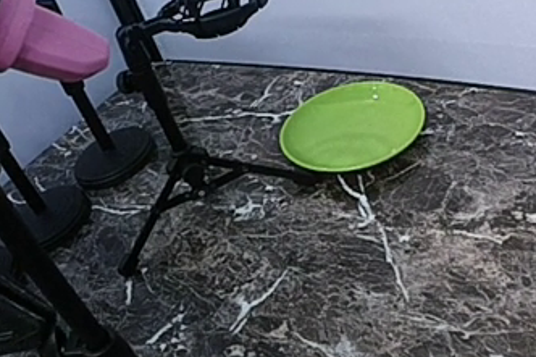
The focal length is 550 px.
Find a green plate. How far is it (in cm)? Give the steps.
Location: (352, 126)
Opposite edges: (282, 145), (423, 109)
Span in pixels = √((423 − 282)² + (145 − 109)²) = 146 px
True span ≈ 14.8 cm
Distance from the camera = focal length × true span ÷ span in pixels = 550 × 14.8 ÷ 146 = 55.8 cm
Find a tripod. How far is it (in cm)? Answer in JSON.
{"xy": [201, 25], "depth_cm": 44.4}
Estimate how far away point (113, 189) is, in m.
0.65
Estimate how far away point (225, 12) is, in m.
0.47
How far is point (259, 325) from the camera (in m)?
0.41
